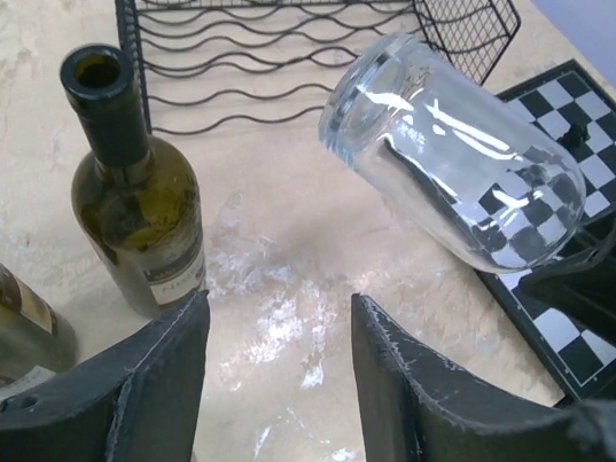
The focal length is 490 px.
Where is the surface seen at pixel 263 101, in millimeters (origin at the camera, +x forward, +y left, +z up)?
(562, 51, 148)

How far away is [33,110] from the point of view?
51.3 cm

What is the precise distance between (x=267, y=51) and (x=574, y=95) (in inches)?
15.30

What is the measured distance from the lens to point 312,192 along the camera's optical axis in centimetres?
52.4

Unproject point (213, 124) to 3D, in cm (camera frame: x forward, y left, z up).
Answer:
(53.5, 10.3, 11.6)

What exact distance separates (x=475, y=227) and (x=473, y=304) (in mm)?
230

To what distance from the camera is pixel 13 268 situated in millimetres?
444

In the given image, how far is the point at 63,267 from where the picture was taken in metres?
0.452

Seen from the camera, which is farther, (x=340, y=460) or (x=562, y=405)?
(x=562, y=405)

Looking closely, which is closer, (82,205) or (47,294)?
(82,205)

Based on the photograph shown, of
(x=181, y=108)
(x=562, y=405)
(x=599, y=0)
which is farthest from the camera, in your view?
(x=599, y=0)

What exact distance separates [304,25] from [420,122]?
0.379 meters

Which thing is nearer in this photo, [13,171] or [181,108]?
[13,171]

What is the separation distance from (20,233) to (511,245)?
424mm

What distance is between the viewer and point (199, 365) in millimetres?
131

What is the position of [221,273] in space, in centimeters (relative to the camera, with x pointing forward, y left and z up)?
(47.3, 8.2, -4.0)

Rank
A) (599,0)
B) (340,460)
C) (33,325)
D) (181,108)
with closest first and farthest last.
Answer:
(33,325) → (340,460) → (181,108) → (599,0)

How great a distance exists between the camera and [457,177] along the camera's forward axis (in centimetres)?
29.8

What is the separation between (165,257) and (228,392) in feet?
0.580

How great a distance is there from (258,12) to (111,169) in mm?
444

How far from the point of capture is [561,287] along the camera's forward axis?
0.296 metres

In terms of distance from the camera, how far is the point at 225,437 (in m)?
0.417

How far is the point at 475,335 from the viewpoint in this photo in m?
0.488
